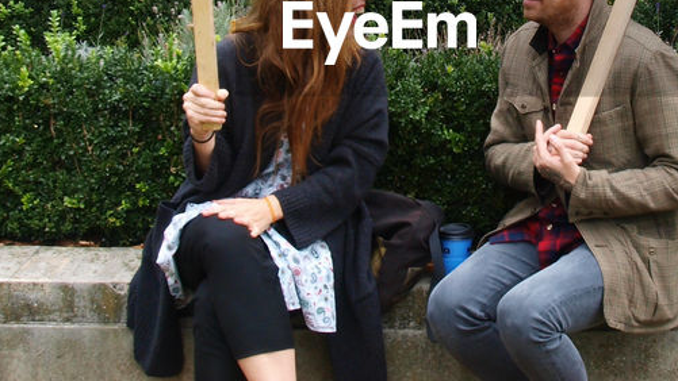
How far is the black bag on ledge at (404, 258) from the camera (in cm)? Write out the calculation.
Edges: (373, 189), (385, 311)
True size: about 36.6 cm
Size in the image = sqrt((385 - 373)^2 + (311 - 189)^2) = 123 px
Focal length: about 1270 px
Distance = focal length * true size / size in the image = 1270 * 36.6 / 123 = 377.9 cm
